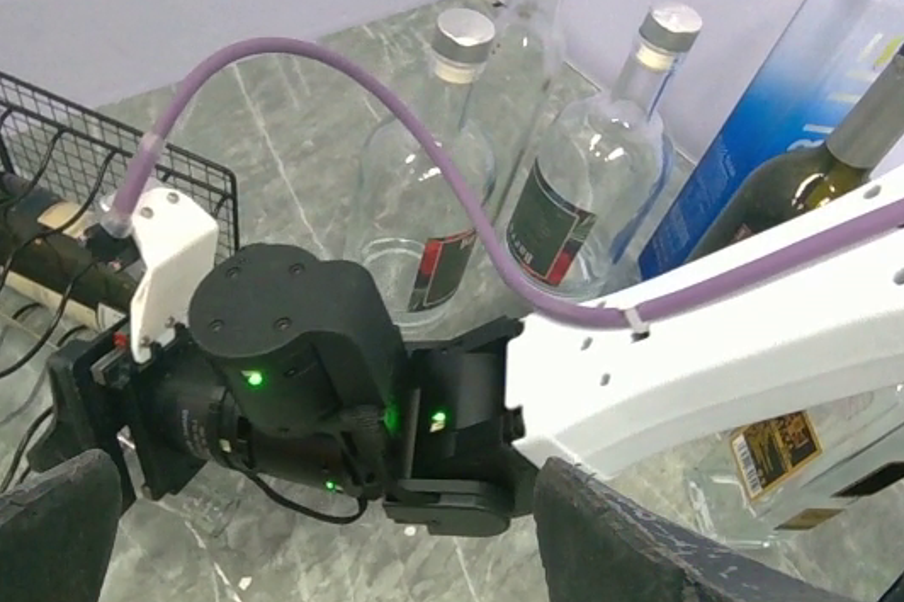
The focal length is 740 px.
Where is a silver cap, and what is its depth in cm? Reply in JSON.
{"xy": [464, 33], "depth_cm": 39.7}
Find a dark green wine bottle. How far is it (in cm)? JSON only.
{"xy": [809, 176], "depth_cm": 40.6}
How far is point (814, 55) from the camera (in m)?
0.445
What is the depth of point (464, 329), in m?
0.585
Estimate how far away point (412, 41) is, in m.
0.790
